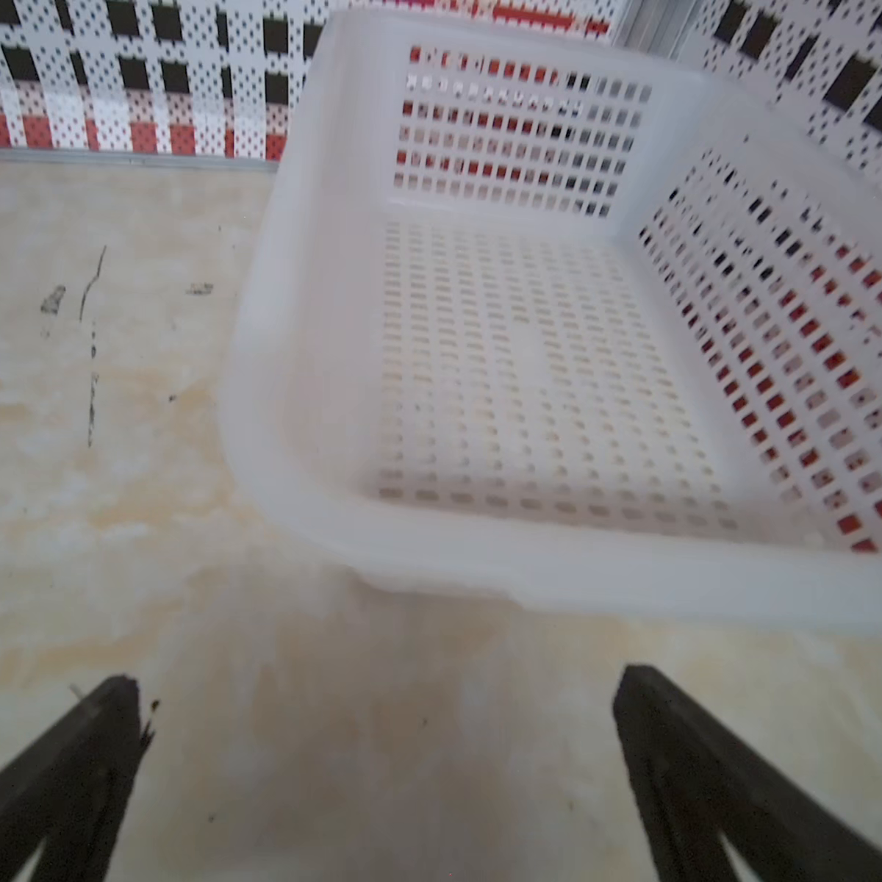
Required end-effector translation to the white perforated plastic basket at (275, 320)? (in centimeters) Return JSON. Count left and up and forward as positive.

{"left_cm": 2.5, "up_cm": 5.4, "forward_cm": 6.4}

